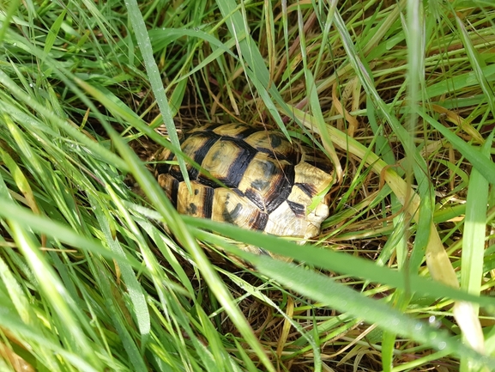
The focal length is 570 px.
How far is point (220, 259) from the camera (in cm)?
51.5
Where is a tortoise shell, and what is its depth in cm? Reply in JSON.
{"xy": [250, 180], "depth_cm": 50.3}
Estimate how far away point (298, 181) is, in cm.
51.0
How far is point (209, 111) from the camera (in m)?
0.591
